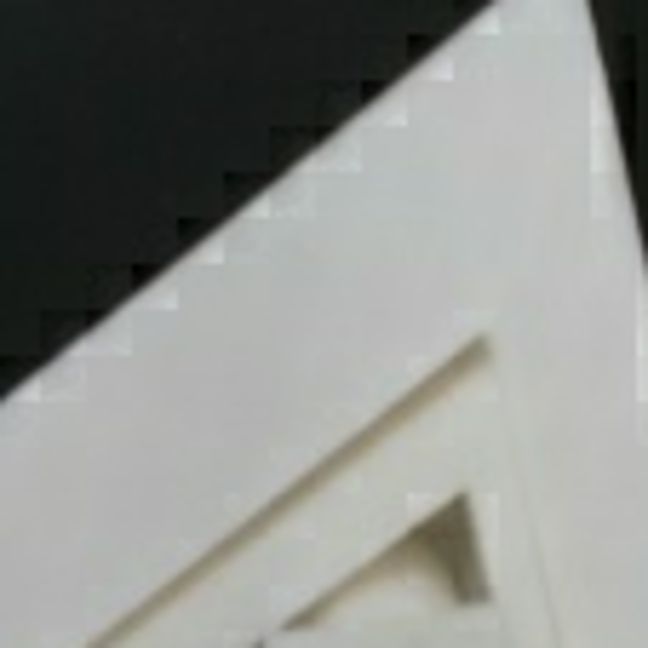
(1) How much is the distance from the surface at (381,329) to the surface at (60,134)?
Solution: approx. 5.6 centimeters
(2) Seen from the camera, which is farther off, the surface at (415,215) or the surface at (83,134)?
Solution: the surface at (83,134)
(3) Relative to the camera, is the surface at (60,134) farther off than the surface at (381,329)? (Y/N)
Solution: Y
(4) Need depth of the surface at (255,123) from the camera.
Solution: approx. 13.9 centimeters
